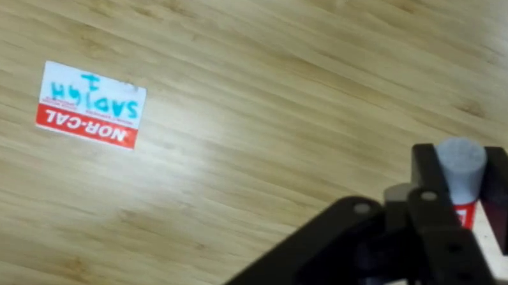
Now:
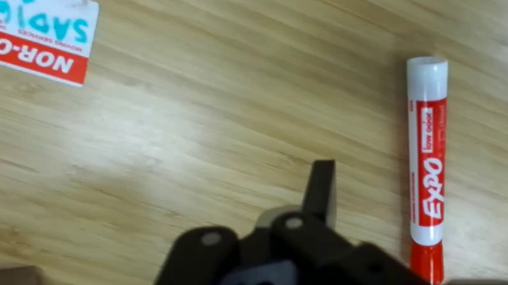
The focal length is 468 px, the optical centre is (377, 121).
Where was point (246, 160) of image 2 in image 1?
[258, 204]
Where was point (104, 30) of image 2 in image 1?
[149, 109]
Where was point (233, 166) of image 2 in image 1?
[249, 208]
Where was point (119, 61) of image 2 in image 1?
[161, 131]
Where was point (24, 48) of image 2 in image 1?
[90, 123]
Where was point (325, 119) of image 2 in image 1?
[321, 171]
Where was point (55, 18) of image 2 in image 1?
[113, 101]
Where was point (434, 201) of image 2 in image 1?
hidden
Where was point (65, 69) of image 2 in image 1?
[120, 138]
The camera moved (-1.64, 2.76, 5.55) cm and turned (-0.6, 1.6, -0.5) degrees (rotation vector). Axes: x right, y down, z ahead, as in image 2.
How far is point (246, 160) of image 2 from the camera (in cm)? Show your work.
Same point in image 1: (258, 204)
Lens distortion: small
Corrected for the turn = (258, 204) rotated by (0.6, -1.6, 0.5) degrees = (244, 198)
Parallax in y = 198 - 160 = 38 px
Pixels from centre = 198 - 121 = 77 px
Depth = (focal length · move down - pixels from centre · move ahead) / parallax = (468 · 2.76 - 77 · 5.55) / 38 = (1291.68 - 427.35) / 38 = 864.33 / 38 = 22.7 cm
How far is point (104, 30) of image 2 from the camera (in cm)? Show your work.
Same point in image 1: (149, 109)
Lens distortion: small
Corrected for the turn = (149, 109) rotated by (0.6, -1.6, 0.5) degrees = (133, 102)
Parallax in y = 102 - 30 = 72 px
Pixels from centre = 102 - 121 = -19 px
Depth = (focal length · move down - pixels from centre · move ahead) / parallax = (468 · 2.76 - (-19) · 5.55) / 72 = (1291.68 - (-105.45)) / 72 = 1397.13 / 72 = 19.4 cm
